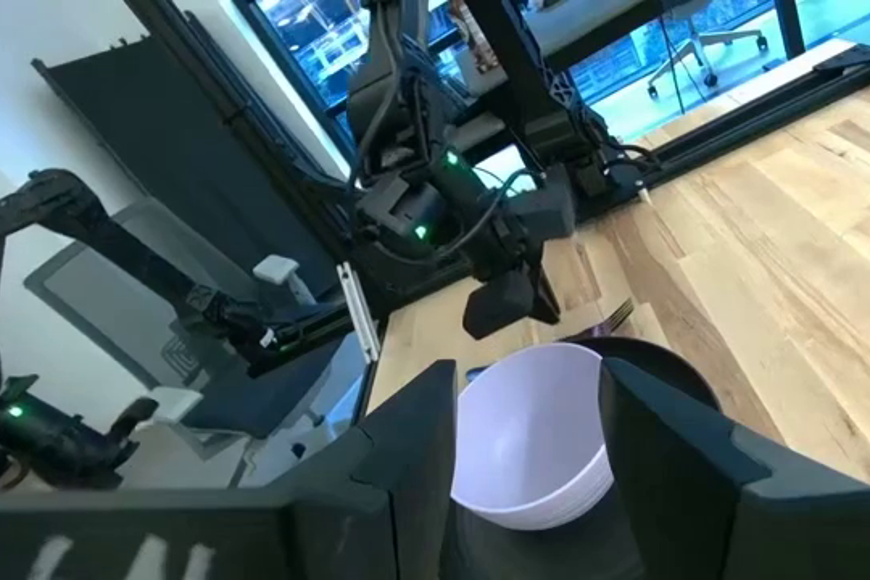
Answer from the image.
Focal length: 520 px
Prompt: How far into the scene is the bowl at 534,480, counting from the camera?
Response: 41.1 centimetres

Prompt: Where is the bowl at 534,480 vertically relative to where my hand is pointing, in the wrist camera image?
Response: down 22.9 centimetres

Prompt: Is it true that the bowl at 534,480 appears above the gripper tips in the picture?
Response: no

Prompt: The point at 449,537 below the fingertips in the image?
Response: yes

